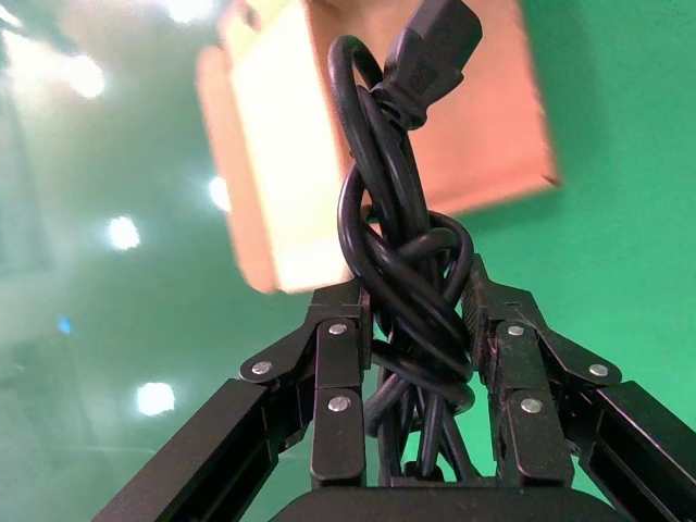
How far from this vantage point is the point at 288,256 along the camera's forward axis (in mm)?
564

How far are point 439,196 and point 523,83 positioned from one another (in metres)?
0.123

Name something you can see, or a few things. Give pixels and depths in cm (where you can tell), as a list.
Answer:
- box [288, 143]: 54.5 cm
- power cord [408, 273]

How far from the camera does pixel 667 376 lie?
1.176ft

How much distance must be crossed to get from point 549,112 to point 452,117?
3.45 inches

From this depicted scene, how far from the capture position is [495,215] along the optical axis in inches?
16.64

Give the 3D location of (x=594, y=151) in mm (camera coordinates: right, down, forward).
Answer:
(202, -90, 370)

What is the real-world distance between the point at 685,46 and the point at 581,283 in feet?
0.640

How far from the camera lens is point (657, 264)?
352 millimetres

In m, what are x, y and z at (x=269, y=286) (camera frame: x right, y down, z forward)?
(-0.095, 0.032, 0.596)

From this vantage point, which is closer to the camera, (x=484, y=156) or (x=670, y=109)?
(x=670, y=109)

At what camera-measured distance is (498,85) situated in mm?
409

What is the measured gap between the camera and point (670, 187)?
0.341m

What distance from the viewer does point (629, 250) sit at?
14.25 inches

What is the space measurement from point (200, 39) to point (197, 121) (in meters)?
0.102

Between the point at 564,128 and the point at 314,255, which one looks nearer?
the point at 564,128

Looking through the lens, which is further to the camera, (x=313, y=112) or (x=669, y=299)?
(x=313, y=112)

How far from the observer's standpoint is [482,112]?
1.376ft
